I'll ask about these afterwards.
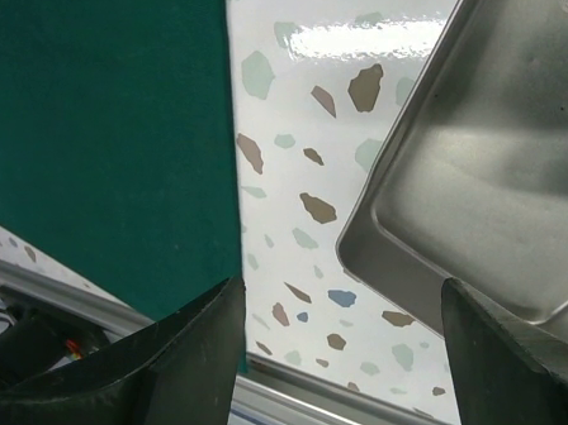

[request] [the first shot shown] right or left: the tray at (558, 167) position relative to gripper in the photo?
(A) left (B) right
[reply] (B) right
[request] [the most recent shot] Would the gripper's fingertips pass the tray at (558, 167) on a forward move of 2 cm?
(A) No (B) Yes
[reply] (A) No
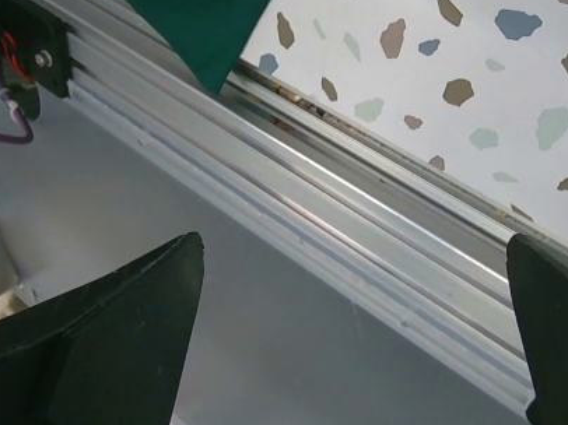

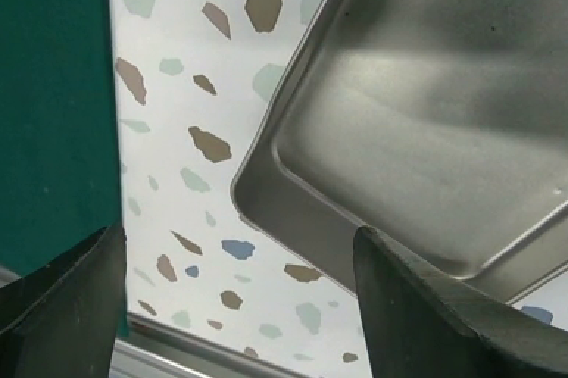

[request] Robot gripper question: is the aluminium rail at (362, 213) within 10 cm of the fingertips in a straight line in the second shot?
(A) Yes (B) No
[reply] (B) No
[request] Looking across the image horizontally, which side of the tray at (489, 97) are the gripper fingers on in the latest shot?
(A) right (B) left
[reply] (B) left
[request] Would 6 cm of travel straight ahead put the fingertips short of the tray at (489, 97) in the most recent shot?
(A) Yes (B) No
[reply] (B) No
